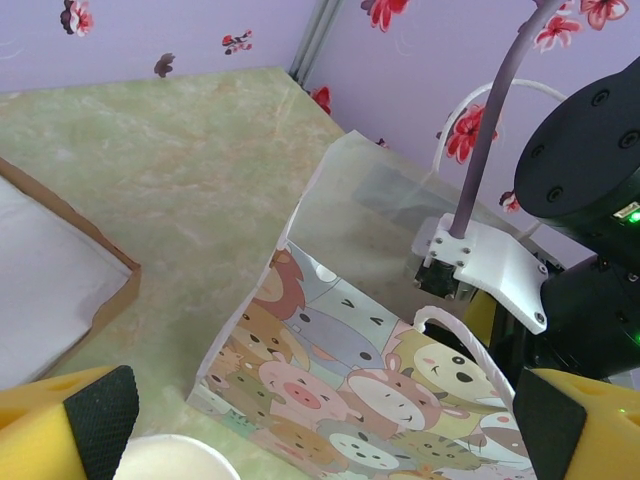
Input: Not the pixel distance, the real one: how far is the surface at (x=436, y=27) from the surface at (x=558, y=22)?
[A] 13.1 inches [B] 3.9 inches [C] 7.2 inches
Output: C
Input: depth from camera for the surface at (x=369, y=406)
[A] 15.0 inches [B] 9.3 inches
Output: B
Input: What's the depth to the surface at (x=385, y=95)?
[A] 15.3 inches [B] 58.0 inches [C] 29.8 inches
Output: C
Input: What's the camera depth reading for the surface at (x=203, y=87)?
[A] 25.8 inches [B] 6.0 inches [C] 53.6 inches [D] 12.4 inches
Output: A
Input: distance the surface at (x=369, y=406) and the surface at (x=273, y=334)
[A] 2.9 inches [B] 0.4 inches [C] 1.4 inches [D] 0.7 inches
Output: A
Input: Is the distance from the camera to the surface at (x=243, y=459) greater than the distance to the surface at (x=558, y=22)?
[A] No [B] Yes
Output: A
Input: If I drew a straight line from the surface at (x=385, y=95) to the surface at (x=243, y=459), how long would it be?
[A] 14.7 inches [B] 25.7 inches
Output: B
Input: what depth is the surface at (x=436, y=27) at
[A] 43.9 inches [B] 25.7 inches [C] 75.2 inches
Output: B
